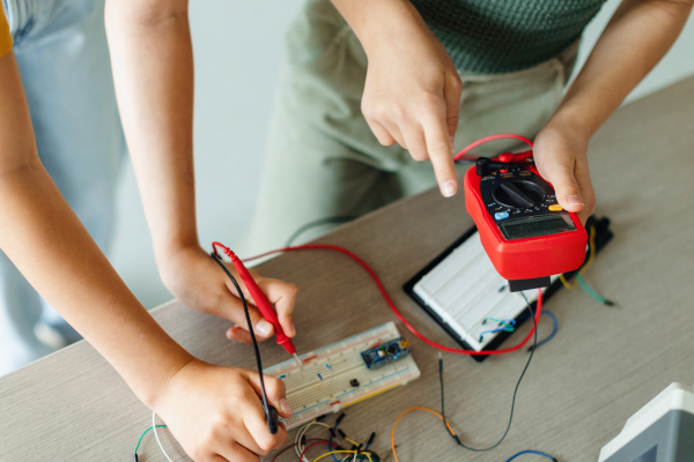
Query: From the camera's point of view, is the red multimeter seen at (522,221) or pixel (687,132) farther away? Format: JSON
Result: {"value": "pixel (687,132)"}
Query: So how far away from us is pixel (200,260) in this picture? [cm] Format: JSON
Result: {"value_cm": 55.6}
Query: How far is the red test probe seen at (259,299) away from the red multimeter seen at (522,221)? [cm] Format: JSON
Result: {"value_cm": 22.9}
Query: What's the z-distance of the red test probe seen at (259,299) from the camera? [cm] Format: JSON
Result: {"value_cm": 52.0}
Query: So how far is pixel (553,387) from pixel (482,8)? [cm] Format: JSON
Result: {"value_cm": 36.7}
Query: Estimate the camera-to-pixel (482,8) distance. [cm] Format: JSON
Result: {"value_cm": 59.4}
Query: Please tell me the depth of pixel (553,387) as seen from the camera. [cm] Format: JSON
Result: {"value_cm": 54.2}
